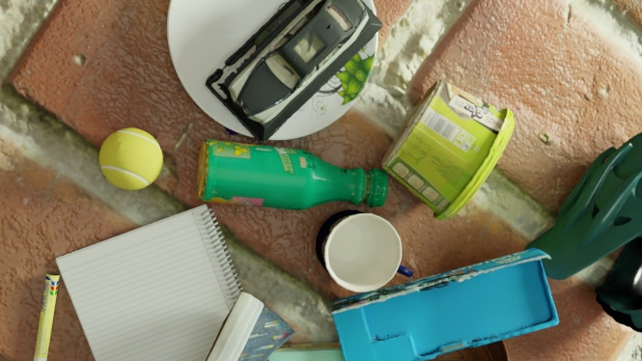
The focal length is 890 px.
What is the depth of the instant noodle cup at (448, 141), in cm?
98.7
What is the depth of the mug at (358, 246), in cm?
100.4
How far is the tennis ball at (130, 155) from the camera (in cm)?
93.7
